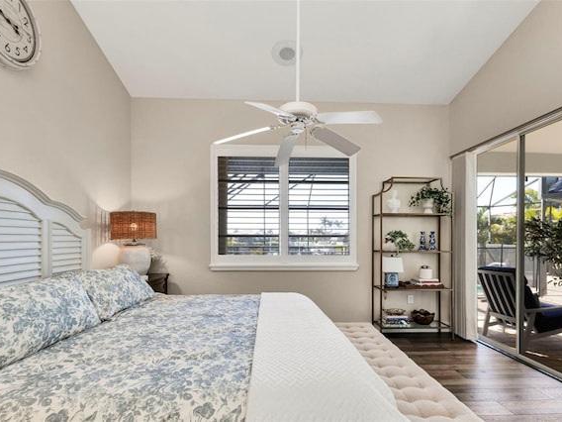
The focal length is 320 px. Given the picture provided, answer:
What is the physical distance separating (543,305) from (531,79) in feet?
6.56

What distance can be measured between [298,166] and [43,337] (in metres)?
3.02

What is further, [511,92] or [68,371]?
[511,92]

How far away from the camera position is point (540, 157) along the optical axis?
9.31 feet

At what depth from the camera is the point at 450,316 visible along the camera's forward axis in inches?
154

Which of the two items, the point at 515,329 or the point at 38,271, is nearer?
the point at 38,271

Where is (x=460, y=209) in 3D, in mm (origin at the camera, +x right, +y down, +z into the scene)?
(2121, -18, 3774)

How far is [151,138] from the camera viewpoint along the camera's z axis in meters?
3.96

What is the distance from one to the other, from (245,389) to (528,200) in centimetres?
306

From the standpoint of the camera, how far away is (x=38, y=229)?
238 cm

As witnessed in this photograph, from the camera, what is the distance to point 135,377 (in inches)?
50.2

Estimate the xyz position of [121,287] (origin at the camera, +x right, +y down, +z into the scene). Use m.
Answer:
(-1.18, 0.57, 2.43)

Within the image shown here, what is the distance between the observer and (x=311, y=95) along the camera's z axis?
12.8 feet

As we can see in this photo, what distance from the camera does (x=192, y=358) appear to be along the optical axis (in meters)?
1.45

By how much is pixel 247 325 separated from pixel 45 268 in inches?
63.7

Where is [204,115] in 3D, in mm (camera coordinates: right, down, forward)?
(-936, -1171, 3994)

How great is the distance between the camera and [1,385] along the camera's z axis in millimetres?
1247

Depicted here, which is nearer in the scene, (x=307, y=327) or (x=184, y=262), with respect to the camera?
(x=307, y=327)

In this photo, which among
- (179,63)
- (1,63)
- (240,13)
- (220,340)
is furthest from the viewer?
(179,63)

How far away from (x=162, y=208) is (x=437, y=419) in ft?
11.3

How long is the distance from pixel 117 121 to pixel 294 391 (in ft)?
11.5

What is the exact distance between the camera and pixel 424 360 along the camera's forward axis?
3.09 m

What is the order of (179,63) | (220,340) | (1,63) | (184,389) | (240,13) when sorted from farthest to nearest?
(179,63), (240,13), (1,63), (220,340), (184,389)
